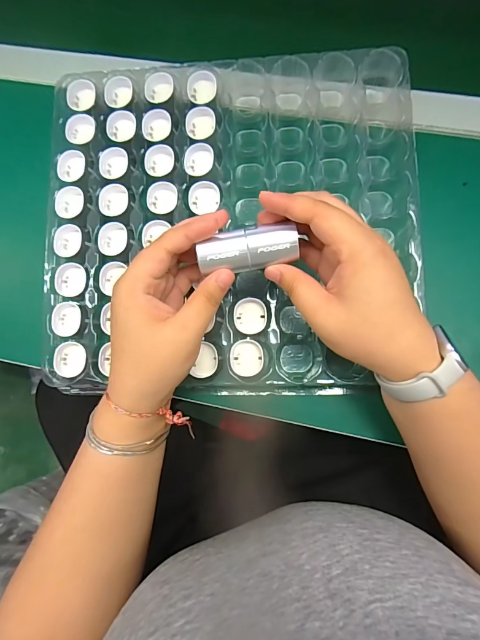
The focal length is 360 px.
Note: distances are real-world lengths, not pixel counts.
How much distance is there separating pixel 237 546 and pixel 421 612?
0.362ft

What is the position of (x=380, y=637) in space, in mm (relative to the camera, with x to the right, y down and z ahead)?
(66, 150, 169)

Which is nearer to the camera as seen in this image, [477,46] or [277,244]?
[277,244]

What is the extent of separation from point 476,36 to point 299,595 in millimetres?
1540

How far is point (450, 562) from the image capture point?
0.208 meters

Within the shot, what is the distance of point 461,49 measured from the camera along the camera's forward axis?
1151mm

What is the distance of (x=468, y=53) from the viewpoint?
114.5 centimetres

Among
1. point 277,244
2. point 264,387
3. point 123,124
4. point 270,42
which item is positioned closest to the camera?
point 277,244

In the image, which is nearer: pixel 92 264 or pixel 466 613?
pixel 466 613

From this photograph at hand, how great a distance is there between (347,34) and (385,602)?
167.1 centimetres

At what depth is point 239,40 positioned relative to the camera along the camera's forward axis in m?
1.416

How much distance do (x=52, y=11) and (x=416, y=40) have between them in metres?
1.231

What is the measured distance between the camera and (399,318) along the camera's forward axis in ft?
0.716

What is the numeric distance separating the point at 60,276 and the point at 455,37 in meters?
1.462

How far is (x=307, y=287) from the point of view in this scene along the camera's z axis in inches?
9.38

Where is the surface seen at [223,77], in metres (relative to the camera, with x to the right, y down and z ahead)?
(-0.016, -0.224, 0.330)

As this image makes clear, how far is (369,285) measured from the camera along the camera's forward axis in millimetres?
215

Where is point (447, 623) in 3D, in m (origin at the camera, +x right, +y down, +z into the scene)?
(0.099, 0.146, 0.172)

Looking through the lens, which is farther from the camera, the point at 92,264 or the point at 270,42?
the point at 270,42

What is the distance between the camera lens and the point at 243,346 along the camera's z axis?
31.1 centimetres

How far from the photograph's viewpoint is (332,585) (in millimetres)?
194

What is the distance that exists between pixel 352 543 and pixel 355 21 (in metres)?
1.623

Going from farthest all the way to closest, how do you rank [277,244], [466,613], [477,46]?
1. [477,46]
2. [277,244]
3. [466,613]
